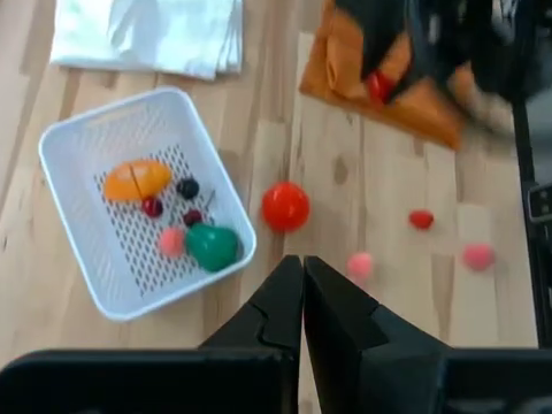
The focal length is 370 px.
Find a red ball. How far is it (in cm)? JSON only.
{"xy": [285, 207], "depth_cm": 40.6}
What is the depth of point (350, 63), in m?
0.499
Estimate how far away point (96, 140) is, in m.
0.391
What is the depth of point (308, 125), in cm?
47.6
